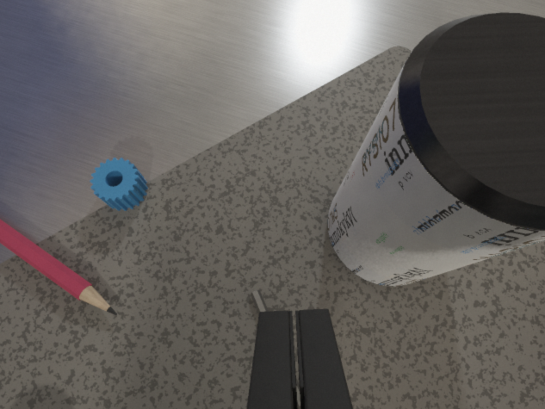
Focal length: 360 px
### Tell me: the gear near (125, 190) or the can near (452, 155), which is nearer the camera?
can

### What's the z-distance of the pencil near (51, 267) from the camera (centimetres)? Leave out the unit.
18.6

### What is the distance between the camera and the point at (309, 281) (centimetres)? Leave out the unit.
19.5

